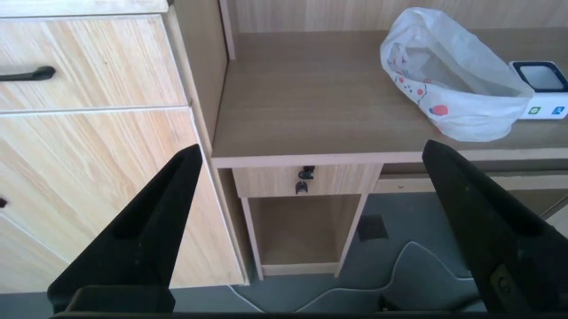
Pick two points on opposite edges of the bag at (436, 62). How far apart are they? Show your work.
Real size ≈ 33.8 cm
Endpoints: (394, 23), (509, 131)
Size in the image = √((509 - 394)² + (131 - 23)²) = 158 px
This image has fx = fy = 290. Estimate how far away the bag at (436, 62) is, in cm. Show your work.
Distance from the camera = focal length · real size / size in the image = 290 · 33.8 / 158 = 62.0 cm
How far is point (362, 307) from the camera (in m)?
1.026
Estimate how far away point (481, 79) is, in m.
0.575
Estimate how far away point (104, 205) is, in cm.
59.7
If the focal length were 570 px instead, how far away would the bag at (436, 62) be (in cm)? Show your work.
Distance from the camera = focal length · real size / size in the image = 570 · 33.8 / 158 = 121.9 cm
